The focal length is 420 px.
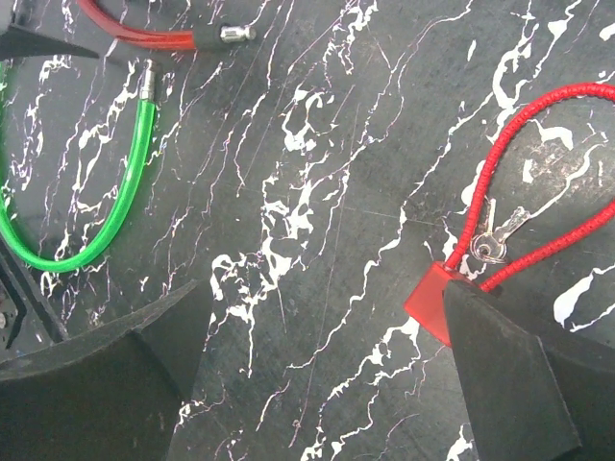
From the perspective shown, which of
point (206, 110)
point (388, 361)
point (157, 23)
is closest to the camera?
point (388, 361)

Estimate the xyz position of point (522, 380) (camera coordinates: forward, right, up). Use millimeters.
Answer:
(85, 46, -32)

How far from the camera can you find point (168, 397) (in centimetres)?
11.6

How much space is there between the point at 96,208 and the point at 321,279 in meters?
0.26

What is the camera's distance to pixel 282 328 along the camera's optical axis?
0.936 ft

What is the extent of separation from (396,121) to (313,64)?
70 mm

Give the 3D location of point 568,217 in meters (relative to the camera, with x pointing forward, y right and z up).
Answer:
(0.187, 0.122, 0.006)

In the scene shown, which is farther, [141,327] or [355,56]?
[355,56]

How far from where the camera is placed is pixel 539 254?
18.6cm

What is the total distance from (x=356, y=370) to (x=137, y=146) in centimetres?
25.2

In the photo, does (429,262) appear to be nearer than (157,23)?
Yes

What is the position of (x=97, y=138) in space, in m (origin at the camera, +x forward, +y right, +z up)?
(0.405, -0.197, 0.086)

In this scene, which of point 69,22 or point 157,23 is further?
point 69,22

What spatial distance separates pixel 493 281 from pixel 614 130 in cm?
8.6

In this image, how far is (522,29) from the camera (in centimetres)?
19.6

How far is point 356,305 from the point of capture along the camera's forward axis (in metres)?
0.25

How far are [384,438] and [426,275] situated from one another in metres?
0.11

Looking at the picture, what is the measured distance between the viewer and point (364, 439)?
252mm

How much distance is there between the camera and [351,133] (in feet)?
0.82

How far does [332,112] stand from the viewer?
258 millimetres

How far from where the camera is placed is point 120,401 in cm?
9.2

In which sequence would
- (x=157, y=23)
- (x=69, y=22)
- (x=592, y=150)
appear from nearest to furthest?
(x=592, y=150), (x=157, y=23), (x=69, y=22)

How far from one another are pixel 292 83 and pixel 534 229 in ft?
0.57
